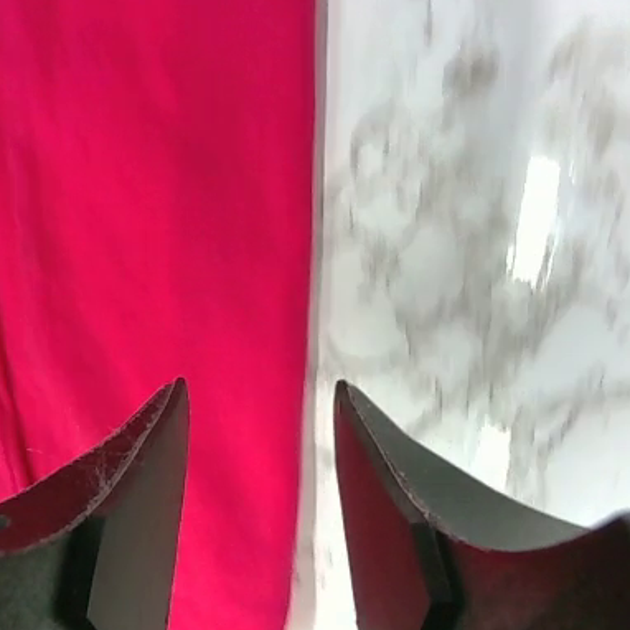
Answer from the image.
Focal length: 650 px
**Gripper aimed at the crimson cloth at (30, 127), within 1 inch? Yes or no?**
No.

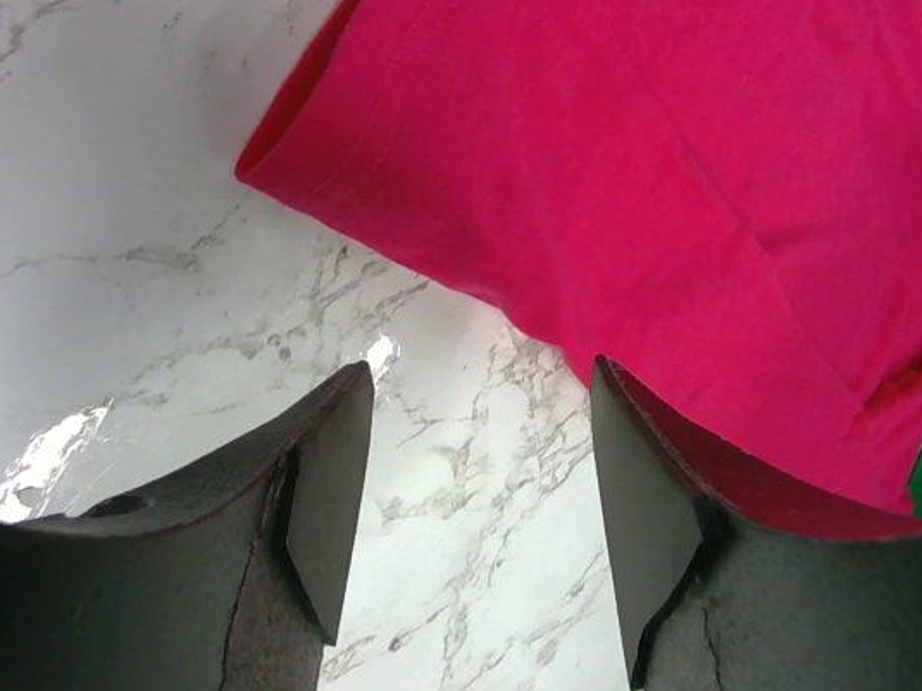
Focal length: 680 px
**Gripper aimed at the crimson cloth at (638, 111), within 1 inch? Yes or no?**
No.

